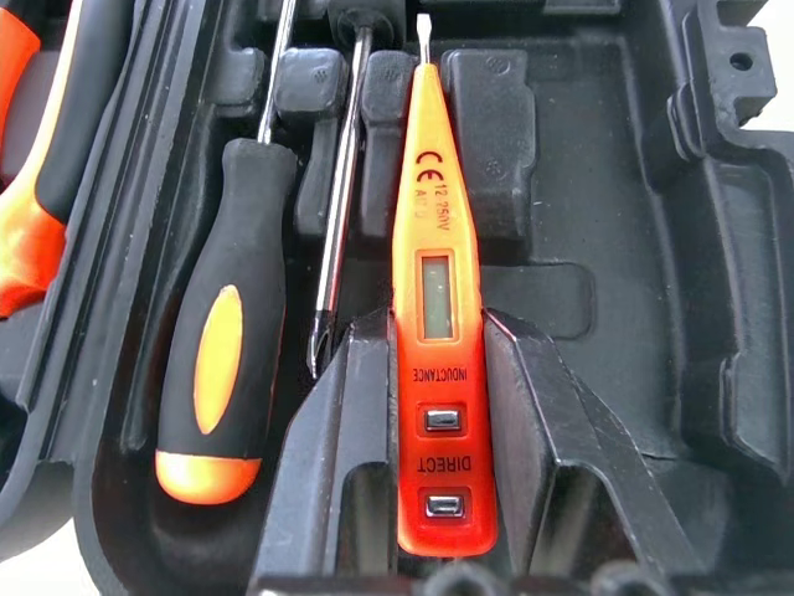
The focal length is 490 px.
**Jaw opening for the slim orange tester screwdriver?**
16 mm.

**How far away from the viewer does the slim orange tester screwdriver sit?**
91 mm.

